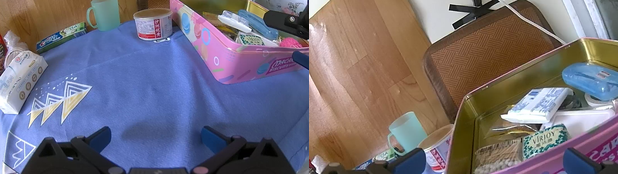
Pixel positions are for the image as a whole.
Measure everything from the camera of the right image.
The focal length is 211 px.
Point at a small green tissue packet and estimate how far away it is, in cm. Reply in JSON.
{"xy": [546, 142], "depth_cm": 23.1}
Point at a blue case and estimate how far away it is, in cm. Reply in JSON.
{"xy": [593, 84], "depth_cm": 29.5}
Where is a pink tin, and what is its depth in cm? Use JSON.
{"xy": [612, 142], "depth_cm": 16.7}
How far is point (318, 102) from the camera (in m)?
0.521
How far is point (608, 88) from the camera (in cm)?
26.9
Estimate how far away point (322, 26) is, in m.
0.467
